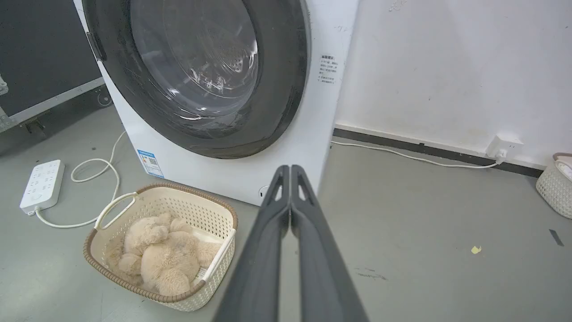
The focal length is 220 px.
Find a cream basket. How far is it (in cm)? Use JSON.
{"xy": [207, 213], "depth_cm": 58.7}
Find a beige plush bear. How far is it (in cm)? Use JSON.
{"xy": [173, 260], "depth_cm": 47.2}
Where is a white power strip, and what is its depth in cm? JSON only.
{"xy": [44, 182], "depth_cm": 72.5}
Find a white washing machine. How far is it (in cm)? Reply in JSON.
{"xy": [221, 68], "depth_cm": 48.7}
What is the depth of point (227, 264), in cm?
51.9
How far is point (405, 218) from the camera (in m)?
0.72
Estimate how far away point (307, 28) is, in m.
0.33
